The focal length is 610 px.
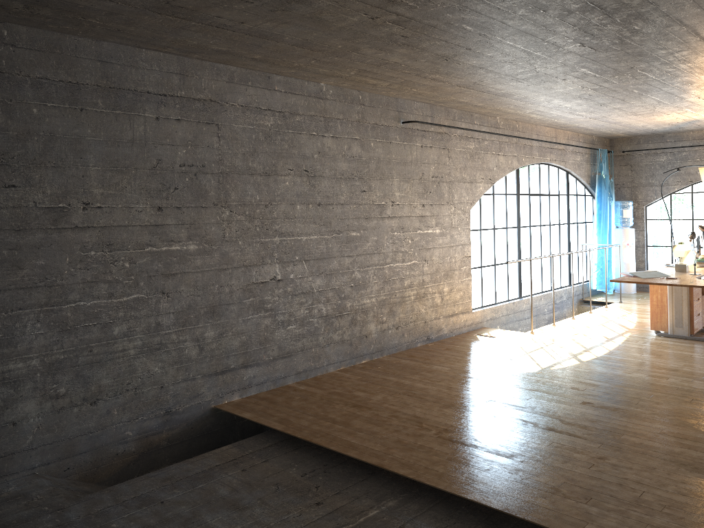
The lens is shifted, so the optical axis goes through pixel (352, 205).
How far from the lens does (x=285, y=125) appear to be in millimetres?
4967

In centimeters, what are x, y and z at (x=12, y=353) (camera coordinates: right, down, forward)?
(-193, 84, 345)

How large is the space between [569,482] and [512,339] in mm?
3392

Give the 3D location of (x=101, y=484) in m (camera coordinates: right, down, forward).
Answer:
(-1.57, 1.75, 3.80)

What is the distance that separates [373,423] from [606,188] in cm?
682

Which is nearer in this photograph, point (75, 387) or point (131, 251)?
point (75, 387)

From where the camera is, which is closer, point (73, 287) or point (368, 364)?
point (73, 287)

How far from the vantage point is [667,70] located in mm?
5028

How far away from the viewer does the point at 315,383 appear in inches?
195

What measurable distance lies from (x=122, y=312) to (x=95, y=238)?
513 millimetres

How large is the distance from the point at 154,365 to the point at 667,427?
334 cm

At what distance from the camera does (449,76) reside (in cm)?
510

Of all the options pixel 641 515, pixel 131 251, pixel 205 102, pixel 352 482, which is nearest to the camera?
pixel 641 515

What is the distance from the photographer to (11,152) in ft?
11.4

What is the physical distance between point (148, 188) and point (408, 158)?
2859 millimetres

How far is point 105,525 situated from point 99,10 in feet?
8.61

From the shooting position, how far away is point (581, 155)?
9309 millimetres

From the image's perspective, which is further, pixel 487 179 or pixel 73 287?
pixel 487 179

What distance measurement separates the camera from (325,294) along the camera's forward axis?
17.3ft

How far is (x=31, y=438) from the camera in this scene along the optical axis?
3515mm

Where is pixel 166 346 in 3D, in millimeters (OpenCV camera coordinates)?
(-1271, 965, 4149)

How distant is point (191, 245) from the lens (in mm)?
4307

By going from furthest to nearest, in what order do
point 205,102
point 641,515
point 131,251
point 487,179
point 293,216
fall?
point 487,179 → point 293,216 → point 205,102 → point 131,251 → point 641,515
